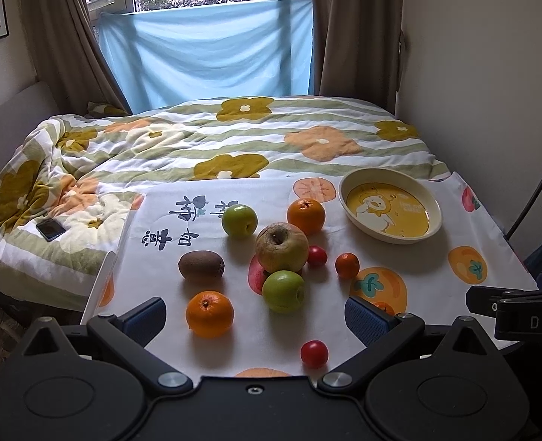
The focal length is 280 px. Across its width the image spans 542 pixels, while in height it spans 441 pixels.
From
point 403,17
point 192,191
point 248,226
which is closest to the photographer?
point 248,226

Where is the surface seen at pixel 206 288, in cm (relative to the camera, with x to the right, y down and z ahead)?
(-9.0, 9.4, 37.5)

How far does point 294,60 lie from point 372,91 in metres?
0.52

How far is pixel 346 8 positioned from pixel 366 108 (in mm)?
587

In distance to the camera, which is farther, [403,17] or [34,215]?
[403,17]

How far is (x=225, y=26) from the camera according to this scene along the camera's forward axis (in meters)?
1.35

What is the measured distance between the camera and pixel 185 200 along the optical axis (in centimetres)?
51.7

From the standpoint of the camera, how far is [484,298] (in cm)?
14.1

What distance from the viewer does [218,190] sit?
21.30 inches

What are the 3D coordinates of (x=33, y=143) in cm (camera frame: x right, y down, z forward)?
(-90.8, -31.8, 75.9)

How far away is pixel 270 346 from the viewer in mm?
314

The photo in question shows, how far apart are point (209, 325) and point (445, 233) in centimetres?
43.7

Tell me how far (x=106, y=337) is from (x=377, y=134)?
1.24 m

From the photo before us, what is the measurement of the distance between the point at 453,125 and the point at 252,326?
124.2 centimetres

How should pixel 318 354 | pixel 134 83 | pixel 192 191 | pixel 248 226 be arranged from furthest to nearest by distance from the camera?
pixel 134 83 → pixel 192 191 → pixel 248 226 → pixel 318 354

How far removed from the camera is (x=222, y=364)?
29.5 cm

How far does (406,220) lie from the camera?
46.6cm

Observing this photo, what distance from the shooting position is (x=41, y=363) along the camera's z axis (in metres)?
0.05

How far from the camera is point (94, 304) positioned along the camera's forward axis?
1.025ft

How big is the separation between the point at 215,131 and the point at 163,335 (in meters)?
0.99

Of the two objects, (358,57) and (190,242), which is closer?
(190,242)

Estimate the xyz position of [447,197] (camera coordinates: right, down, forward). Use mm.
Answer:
(390, -56, 528)

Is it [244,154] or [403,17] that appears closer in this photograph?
[244,154]
